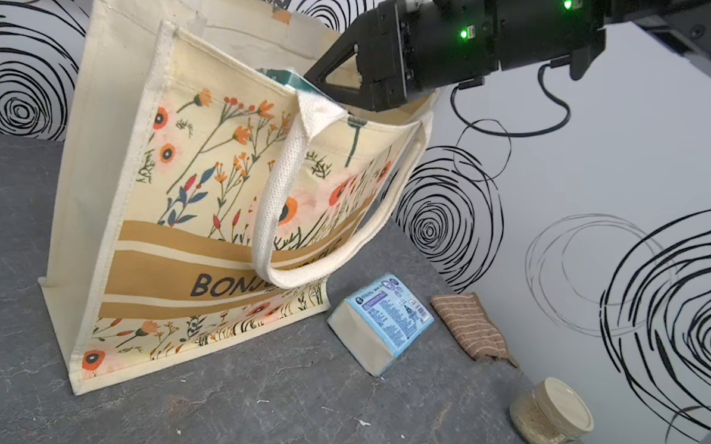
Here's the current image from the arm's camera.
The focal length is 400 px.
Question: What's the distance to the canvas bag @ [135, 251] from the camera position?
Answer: 267 mm

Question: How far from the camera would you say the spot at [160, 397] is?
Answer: 355 mm

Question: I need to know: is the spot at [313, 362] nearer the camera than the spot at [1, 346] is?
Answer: No

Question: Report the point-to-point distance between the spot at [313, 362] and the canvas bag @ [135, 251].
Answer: 302 mm

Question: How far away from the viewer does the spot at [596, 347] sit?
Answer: 755 mm

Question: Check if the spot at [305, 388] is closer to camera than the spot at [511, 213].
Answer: Yes

